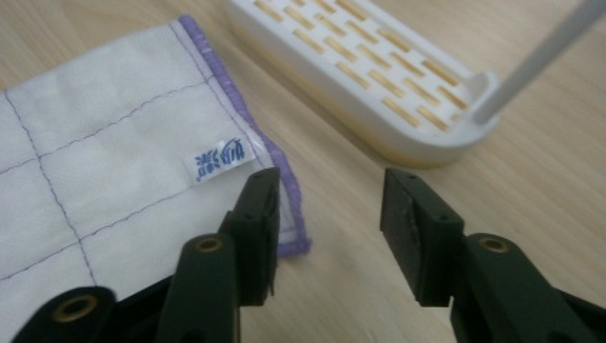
distance from the cloth at (137, 107) to the small printed label at (230, 153) is roughly 52 mm
The width of the small printed label is 11 mm.
The longest visible dimension of the small printed label is 28 mm.
